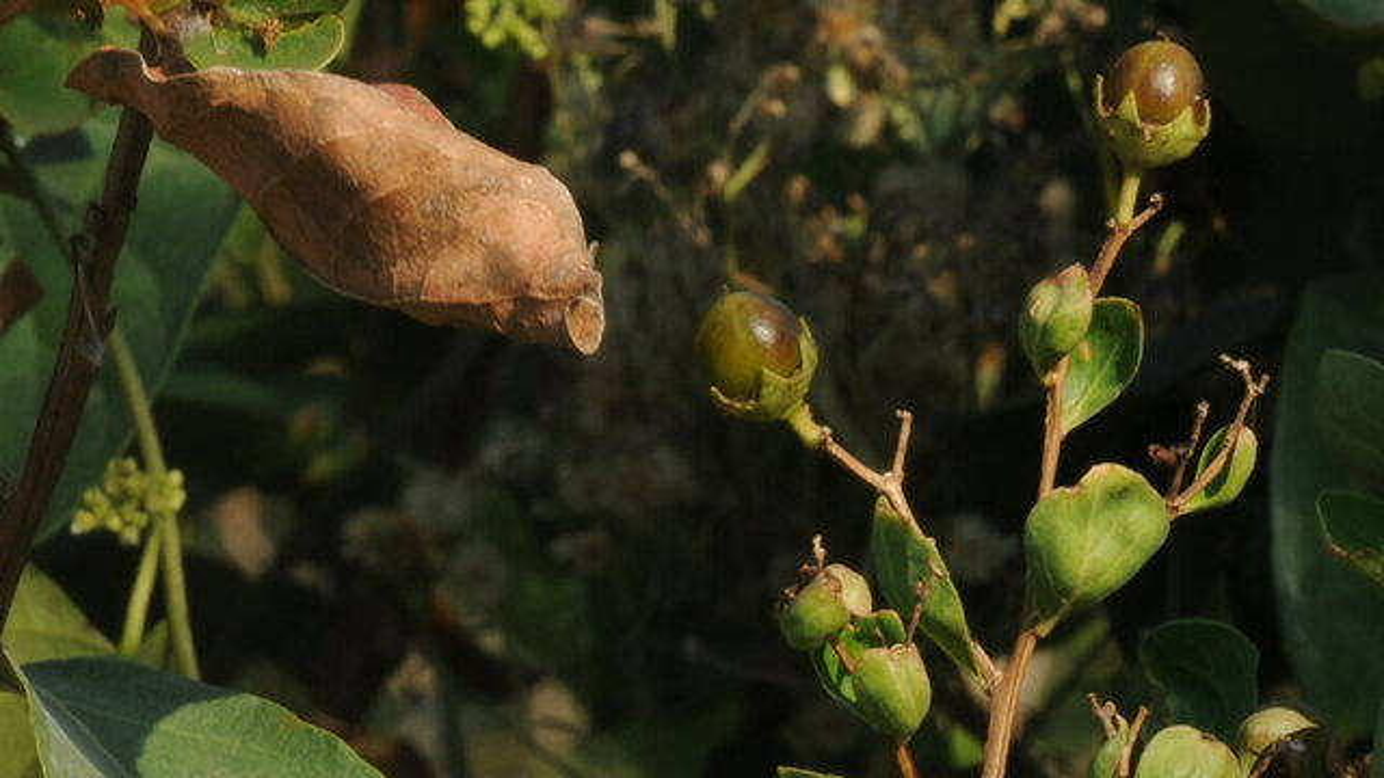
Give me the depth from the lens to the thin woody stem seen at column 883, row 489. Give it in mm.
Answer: 203
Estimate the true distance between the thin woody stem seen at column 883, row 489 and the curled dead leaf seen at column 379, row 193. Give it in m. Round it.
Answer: 0.04
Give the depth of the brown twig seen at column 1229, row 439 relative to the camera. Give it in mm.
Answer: 200
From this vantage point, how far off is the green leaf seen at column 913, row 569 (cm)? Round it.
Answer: 20
